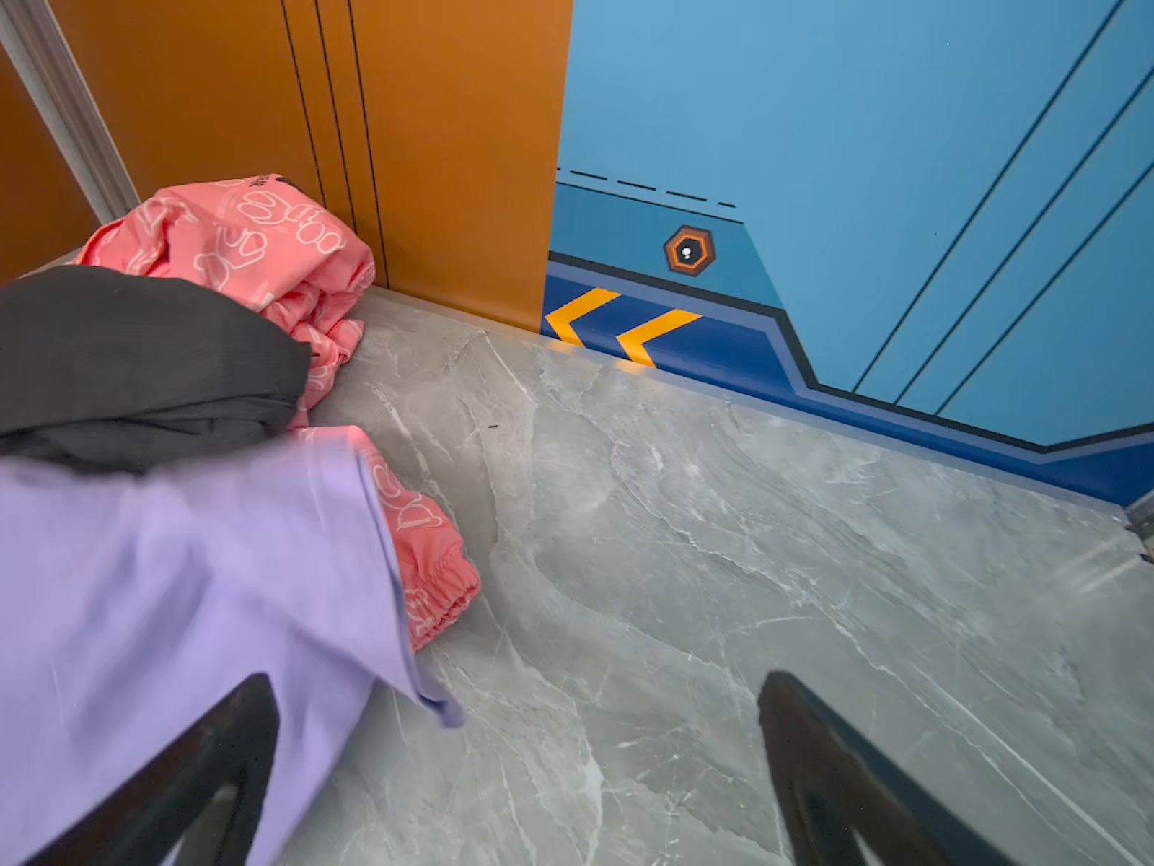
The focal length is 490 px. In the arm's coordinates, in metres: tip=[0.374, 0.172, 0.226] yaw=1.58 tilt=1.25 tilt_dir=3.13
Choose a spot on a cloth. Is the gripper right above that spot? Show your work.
Cloth: pixel (243, 236)
Where the gripper would land: (496, 845)
Error right in the image ~ -0.223 m
Error up in the image ~ 0.362 m
Image right, in the arm's axes = (cos(yaw), sin(yaw)) = (cos(1.58), sin(1.58)) = (-0.009, 1.000)
Image up, in the arm's axes = (-sin(yaw), cos(yaw)) = (-1.000, -0.009)
Move = error right * image right + error up * image up = -0.223 * (-0.009, 1.000) + 0.362 * (-1.000, -0.009) = (-0.360, -0.226) m
New position = tip + move = (0.374, 0.172) + (-0.360, -0.226) = (0.014, -0.054) m
Length of the move = sqrt((-0.360)**2 + (-0.226)**2) = 0.425 m
Lined up (within 0.02 m)? 0.425 >= 0.02, so no
